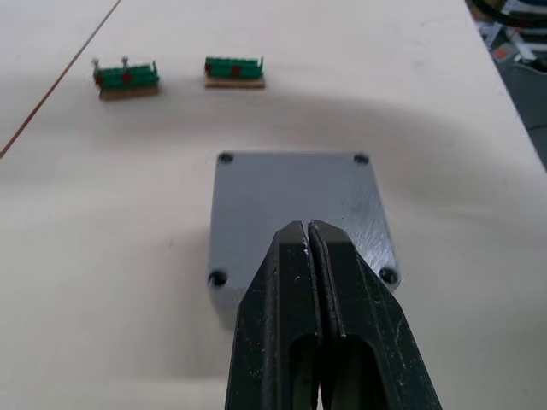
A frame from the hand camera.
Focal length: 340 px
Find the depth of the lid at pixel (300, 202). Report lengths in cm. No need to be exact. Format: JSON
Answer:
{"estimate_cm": 14}
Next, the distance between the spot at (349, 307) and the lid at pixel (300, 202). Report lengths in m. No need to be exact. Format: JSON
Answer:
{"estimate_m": 0.09}
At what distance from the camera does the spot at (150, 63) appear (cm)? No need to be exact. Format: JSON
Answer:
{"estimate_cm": 29}
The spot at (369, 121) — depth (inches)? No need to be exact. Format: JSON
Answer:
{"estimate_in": 10}
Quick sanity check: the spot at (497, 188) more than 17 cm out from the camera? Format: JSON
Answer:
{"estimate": true}
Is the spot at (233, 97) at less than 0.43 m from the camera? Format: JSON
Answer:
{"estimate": true}
